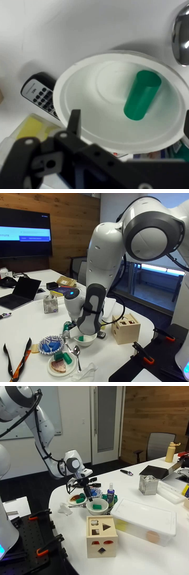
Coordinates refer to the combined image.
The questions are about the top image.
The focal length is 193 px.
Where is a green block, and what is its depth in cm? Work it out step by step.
Position in the image: (142, 95)
Endpoints: (130, 91), (153, 99)
Size in pixels = √((153 - 130)² + (99 - 91)²) = 24 px
True size ≈ 3.0 cm
Distance = focal length · true size / size in pixels = 193 · 3.0 / 24 = 24.1 cm
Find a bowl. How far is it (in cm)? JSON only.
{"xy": [97, 118], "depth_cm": 28.0}
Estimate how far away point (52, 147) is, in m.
0.112
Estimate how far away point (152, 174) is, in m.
0.086
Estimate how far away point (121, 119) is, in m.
0.288
